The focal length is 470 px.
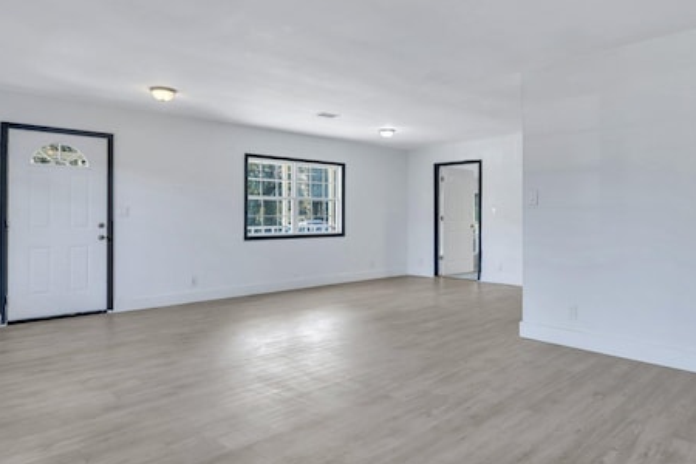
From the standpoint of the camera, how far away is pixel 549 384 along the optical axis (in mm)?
3122

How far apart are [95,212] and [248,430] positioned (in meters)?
4.20

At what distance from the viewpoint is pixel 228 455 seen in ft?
7.77

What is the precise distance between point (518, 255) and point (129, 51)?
6.09 metres

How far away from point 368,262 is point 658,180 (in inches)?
222

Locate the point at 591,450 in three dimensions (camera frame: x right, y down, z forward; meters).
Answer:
(1.21, 1.08, 2.24)

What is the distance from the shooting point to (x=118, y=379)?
3.54 metres

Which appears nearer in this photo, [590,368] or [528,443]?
[528,443]

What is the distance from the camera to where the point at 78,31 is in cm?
350

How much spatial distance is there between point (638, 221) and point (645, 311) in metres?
0.71

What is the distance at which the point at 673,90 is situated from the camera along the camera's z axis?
3.28m

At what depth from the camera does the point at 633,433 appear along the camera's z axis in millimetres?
2391

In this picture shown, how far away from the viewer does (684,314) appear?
3277 millimetres

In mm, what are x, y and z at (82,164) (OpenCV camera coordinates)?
(-3047, -790, 5740)

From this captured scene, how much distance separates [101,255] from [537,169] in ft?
16.5

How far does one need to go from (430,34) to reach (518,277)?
5.14 meters

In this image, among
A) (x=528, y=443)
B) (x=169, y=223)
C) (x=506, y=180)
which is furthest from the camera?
(x=506, y=180)

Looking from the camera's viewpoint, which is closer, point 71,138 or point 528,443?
point 528,443

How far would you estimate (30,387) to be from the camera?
344 cm

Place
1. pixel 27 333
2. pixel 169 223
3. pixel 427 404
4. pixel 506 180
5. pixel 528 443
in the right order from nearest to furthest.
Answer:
pixel 528 443, pixel 427 404, pixel 27 333, pixel 169 223, pixel 506 180

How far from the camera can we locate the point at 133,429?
8.88 feet

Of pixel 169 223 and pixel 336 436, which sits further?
pixel 169 223

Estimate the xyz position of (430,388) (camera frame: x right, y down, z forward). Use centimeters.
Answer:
(57, 105, 313)
